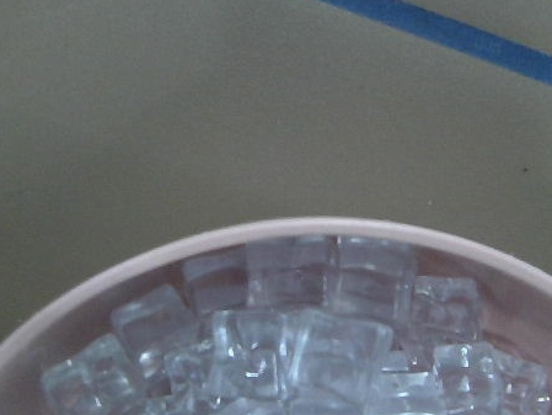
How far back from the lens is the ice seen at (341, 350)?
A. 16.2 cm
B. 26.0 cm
A. 16.2 cm
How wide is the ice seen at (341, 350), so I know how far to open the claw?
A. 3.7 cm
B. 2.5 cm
B. 2.5 cm
